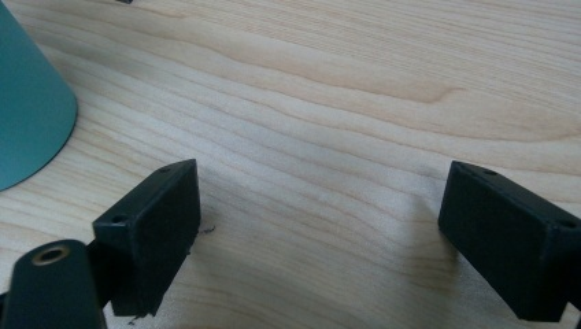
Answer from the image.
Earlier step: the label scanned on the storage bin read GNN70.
Query: The teal cup at (28, 117) is how far from the camera?
Result: Depth: 10.3 centimeters.
Query: What's the distance from my viewpoint to the spot at (224, 103)?
Result: I'd say 13.0 centimeters.
Query: What's nearer the camera in this picture, the spot at (480, 192) or the spot at (87, 193)?
Result: The nearer one is the spot at (480, 192).
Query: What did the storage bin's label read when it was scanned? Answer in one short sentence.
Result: The storage bin's label read GNN70.
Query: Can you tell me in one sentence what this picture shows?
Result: Two black gripper fingers are held over a pale wood-grain surface, with part of a smooth teal object at the left edge.
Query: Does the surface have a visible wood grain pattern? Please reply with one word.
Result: Yes
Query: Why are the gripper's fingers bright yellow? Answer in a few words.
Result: They're black, not yellow.
